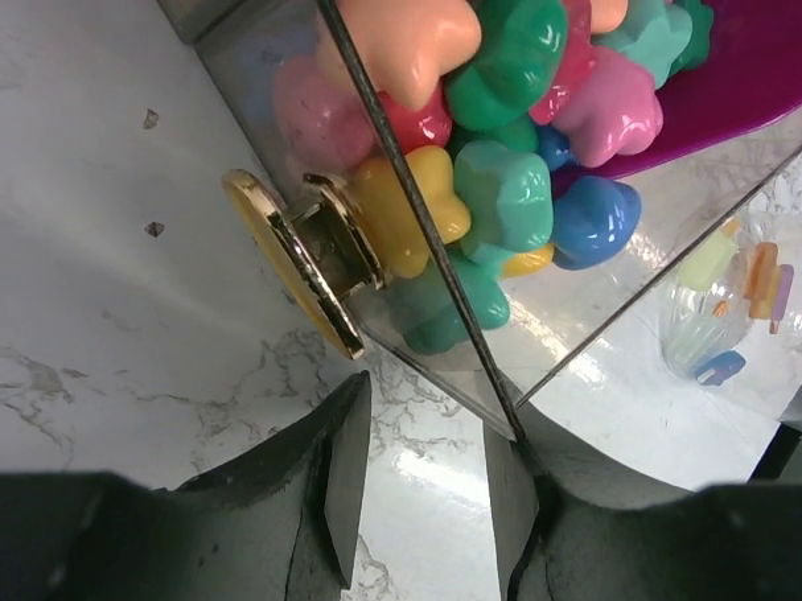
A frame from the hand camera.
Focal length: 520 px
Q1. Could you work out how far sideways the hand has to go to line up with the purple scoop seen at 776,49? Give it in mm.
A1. For the purple scoop seen at 776,49: 94 mm to the right.

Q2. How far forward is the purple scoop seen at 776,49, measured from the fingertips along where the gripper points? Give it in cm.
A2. 6.1 cm more.

